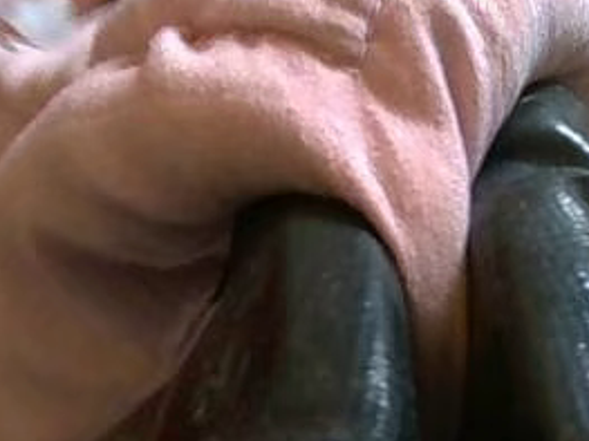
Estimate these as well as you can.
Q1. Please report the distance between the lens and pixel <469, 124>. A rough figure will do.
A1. 7 centimetres

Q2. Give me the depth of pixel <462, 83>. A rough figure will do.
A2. 7 centimetres

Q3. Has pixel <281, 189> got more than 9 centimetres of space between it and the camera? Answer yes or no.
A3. no

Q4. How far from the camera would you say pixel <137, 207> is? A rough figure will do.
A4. 8 centimetres

